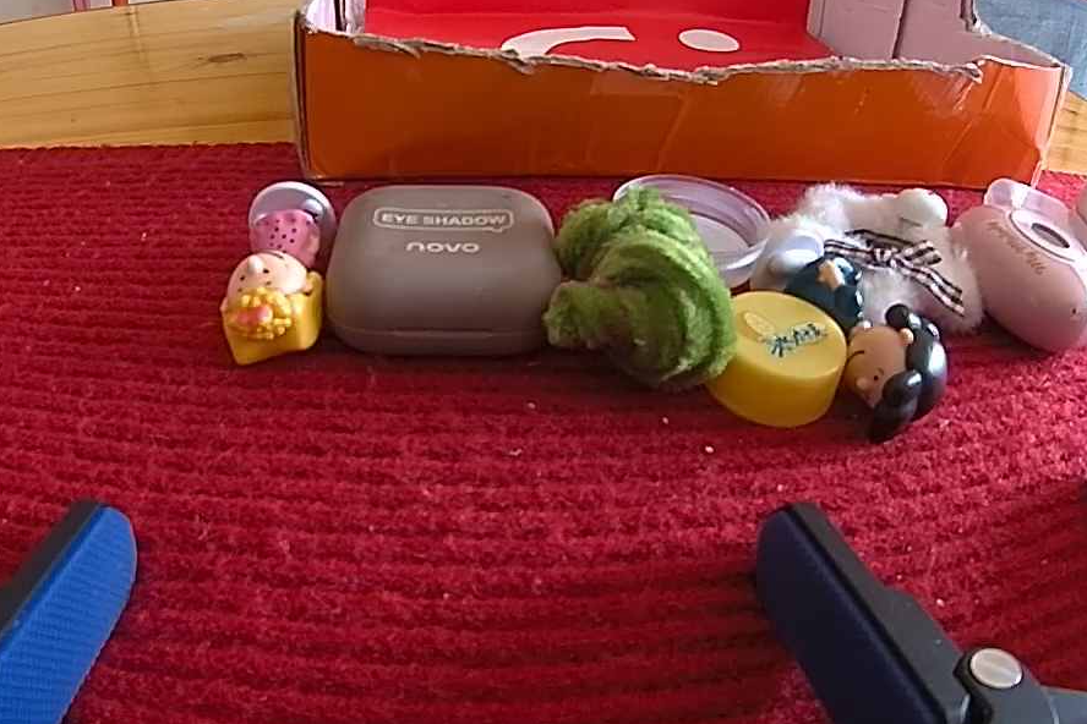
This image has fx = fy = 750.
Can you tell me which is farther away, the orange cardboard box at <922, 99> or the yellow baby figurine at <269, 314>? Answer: Farther: the orange cardboard box
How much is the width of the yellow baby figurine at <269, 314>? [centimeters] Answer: Best guess: 2.1cm.
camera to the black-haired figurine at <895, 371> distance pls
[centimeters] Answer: Its depth is about 13.5cm.
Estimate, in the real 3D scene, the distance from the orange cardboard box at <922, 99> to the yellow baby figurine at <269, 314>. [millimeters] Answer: Looks like 202mm.
